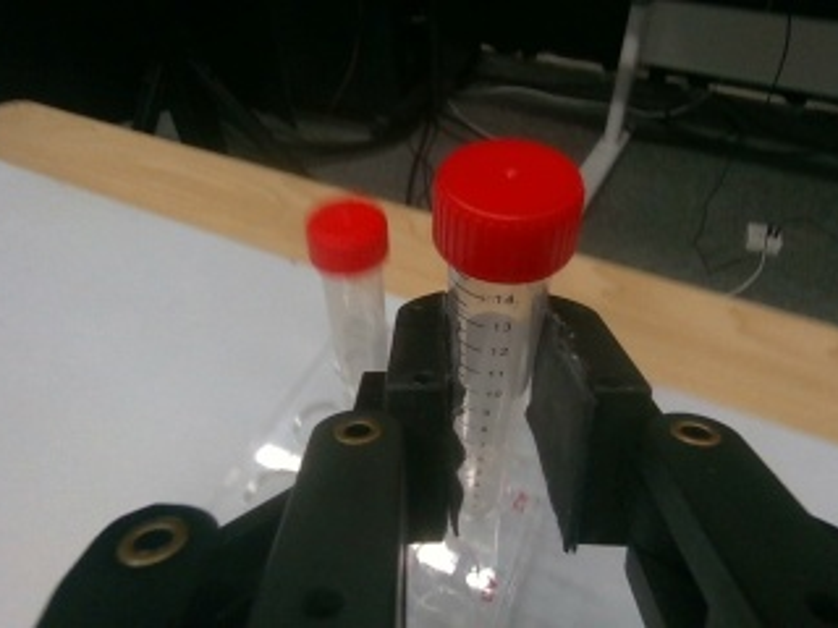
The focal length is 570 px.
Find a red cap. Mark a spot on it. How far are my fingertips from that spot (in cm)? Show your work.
Where the fingertips would meet: at (481, 346), depth ≈ 11.2 cm
Red cap: at (509, 208), depth ≈ 6.2 cm
Ahead = object depth − fingertip depth = 6.2 − 11.2 = -5.0 cm
Right of the fingertips ≈ -0.1 cm
Down from the fingertips ≈ -1.8 cm
Distance = √(ahead² + right² + down²) = √((-5.0)² + (-0.1)² + (-1.8)²) = 5.3 cm
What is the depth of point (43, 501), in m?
0.23
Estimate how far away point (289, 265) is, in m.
0.33
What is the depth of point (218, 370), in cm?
27.4
